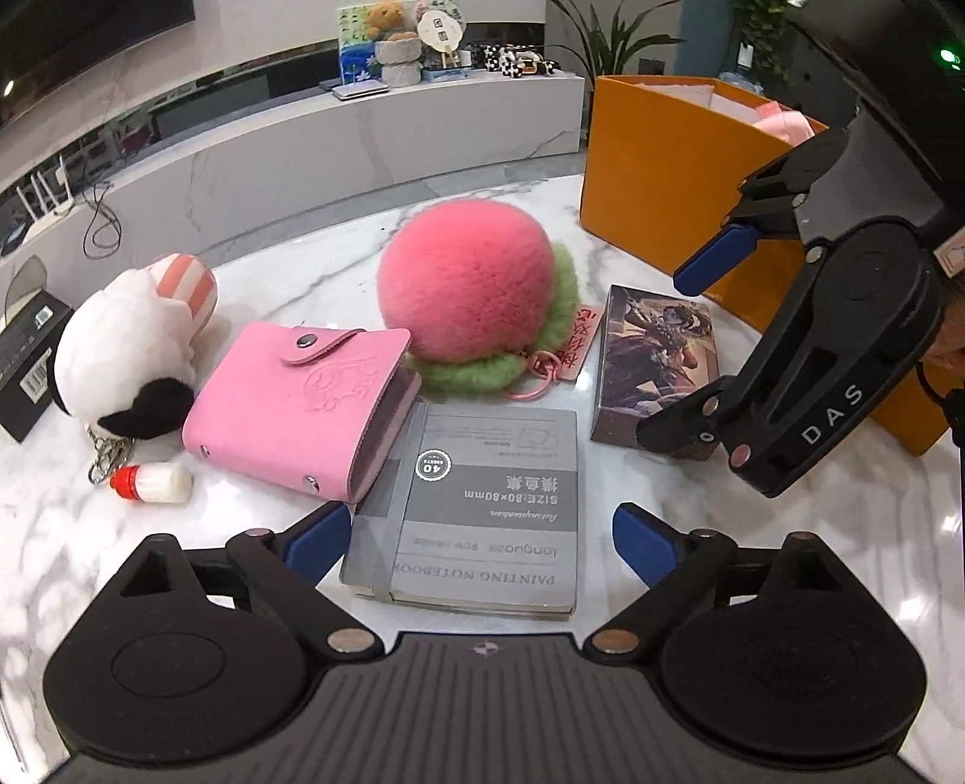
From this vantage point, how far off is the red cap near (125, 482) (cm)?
About 16.3 centimetres.

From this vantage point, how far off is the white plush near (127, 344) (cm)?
About 16.5 centimetres.

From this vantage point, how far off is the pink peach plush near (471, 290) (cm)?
About 17.5 centimetres.

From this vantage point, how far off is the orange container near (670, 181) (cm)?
About 23.2 centimetres.

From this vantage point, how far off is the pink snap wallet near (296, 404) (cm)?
About 17.2 centimetres.

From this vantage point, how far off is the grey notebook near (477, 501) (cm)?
About 16.5 centimetres.

